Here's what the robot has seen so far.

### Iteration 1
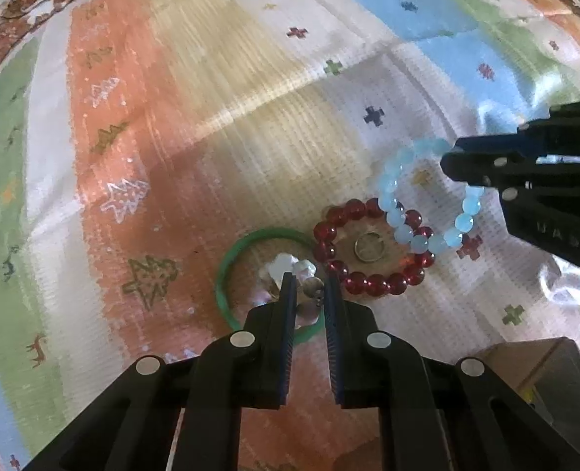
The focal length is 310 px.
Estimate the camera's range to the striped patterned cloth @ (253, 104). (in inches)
8.4 inches
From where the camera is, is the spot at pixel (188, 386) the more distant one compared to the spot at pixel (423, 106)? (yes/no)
No
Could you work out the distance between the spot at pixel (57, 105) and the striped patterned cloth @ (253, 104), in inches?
9.1 inches
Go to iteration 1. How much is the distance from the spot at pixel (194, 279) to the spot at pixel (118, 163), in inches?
4.6 inches

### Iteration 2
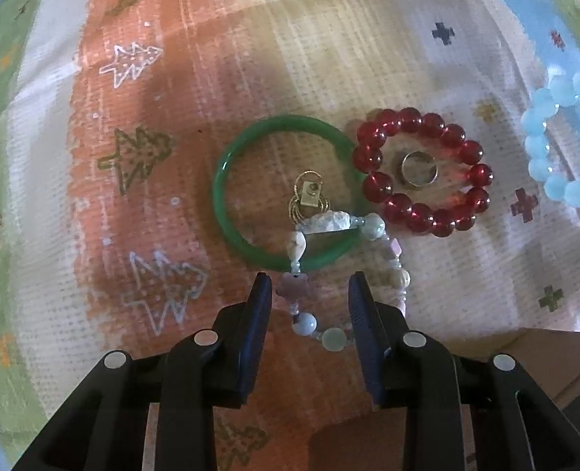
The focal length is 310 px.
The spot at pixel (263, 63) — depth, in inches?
5.6 inches

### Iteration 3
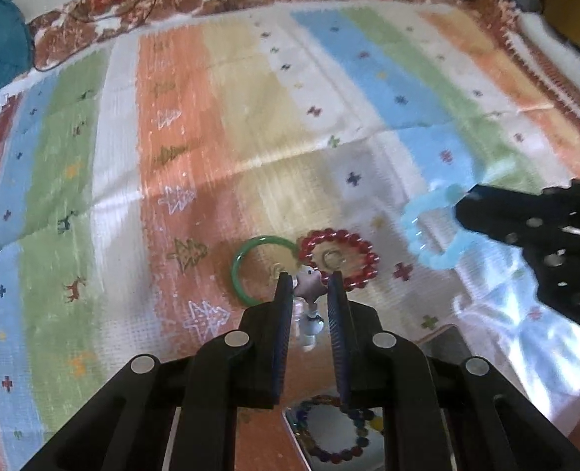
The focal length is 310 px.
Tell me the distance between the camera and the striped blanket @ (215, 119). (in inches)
14.4 inches
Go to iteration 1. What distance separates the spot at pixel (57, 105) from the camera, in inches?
9.3 inches
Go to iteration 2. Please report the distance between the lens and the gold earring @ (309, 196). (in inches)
5.4 inches
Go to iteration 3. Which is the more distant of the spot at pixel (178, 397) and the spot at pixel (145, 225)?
The spot at pixel (145, 225)
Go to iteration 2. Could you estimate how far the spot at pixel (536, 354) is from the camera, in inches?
4.0 inches
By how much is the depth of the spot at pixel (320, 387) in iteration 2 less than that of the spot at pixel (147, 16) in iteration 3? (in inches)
14.6 inches
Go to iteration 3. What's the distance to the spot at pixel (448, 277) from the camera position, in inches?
11.0 inches
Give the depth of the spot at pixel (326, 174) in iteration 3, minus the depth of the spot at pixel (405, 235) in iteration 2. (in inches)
7.7 inches
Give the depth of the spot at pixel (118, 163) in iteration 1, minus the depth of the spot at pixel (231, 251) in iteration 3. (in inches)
-3.2 inches
